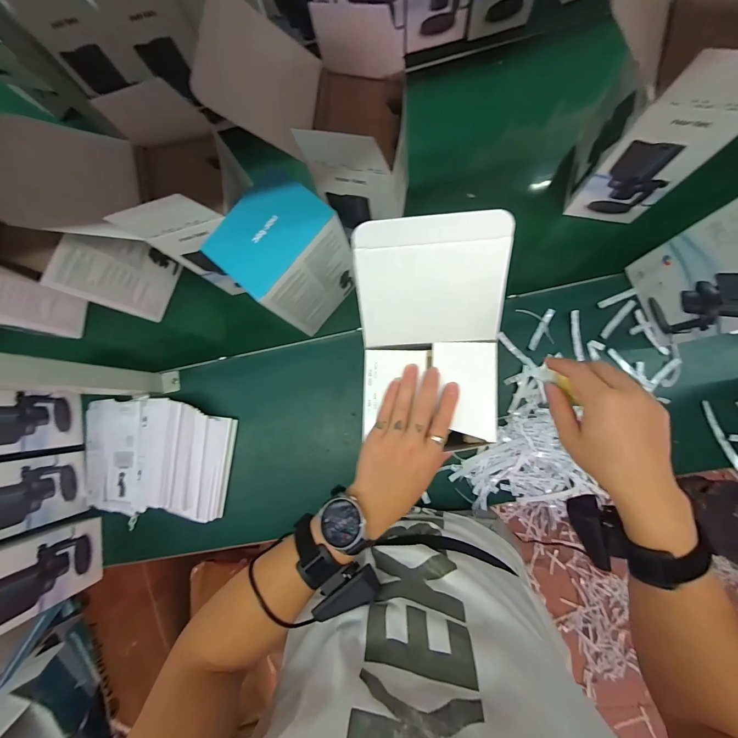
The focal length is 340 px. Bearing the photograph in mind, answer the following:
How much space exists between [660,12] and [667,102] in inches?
4.13

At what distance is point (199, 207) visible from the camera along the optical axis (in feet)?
1.35

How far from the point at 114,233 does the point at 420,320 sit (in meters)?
0.40

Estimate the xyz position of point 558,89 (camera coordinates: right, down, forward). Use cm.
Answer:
(47.5, -69.9, 84.3)

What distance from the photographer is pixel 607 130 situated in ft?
1.66

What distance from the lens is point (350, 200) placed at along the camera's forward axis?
1.583ft

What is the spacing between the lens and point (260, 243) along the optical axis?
0.43 meters

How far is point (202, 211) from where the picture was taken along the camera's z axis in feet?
1.37

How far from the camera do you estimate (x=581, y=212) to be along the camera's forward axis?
1.981ft

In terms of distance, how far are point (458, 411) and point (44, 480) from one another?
0.71m

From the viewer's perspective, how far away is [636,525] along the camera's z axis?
27.9 cm

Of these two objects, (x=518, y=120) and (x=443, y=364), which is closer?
(x=443, y=364)

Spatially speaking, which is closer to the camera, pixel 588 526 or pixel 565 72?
pixel 588 526

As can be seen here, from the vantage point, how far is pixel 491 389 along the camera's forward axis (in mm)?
371

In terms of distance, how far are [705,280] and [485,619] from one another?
51.5 cm

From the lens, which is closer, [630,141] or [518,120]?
[630,141]

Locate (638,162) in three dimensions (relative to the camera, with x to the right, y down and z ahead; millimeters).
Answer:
(376, -288, 469)

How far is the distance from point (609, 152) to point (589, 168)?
0.211 feet

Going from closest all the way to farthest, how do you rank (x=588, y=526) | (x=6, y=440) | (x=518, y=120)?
(x=588, y=526)
(x=6, y=440)
(x=518, y=120)

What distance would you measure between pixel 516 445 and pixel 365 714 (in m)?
0.44

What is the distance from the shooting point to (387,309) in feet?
1.20

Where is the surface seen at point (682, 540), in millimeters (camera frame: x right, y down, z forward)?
(249, 136, 267)

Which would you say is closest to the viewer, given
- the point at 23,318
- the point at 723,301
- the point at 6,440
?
the point at 723,301
